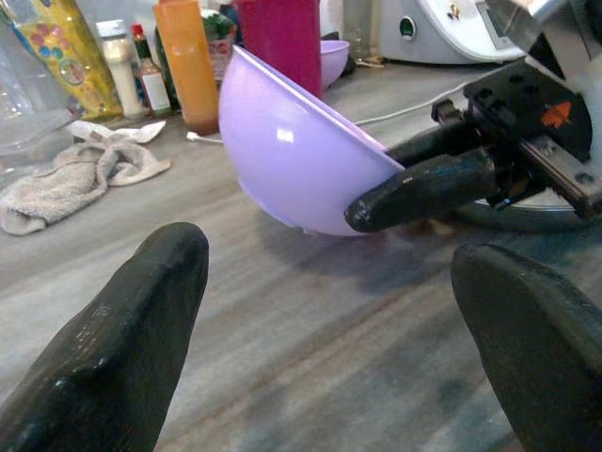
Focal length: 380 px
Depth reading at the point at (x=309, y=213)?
18.6 centimeters.

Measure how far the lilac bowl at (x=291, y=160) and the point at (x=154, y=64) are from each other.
47.2 centimeters.

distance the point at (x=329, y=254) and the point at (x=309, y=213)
5.9 centimeters.

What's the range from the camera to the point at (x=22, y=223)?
30.6 centimeters.

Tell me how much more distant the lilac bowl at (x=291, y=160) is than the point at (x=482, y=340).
7.8 centimeters.

